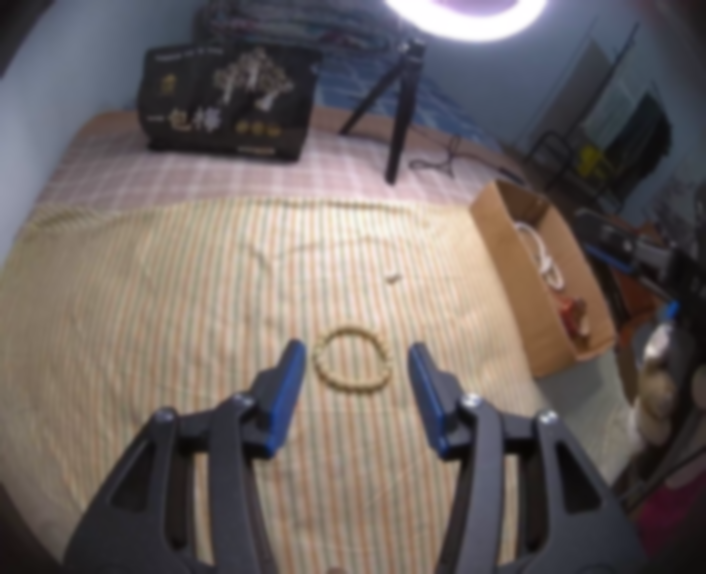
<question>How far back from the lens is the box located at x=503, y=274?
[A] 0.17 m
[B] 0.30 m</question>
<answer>B</answer>
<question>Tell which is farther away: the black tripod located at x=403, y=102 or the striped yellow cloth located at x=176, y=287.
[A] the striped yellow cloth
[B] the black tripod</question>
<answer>B</answer>
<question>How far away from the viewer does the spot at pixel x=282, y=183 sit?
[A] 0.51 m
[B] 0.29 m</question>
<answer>B</answer>
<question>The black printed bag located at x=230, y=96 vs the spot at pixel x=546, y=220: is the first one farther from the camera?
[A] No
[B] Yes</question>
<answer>A</answer>
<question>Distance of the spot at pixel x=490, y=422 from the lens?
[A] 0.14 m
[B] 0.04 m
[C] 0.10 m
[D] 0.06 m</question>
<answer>D</answer>
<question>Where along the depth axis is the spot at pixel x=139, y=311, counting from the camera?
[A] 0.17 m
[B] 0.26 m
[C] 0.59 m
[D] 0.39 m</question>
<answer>A</answer>
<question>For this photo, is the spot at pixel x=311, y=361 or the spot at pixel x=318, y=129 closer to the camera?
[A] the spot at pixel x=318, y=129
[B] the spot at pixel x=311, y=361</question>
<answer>B</answer>
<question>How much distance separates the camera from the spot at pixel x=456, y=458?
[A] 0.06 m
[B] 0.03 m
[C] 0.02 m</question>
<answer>A</answer>
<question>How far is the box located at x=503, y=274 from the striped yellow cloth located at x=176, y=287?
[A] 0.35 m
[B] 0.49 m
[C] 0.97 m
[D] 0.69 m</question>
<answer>A</answer>
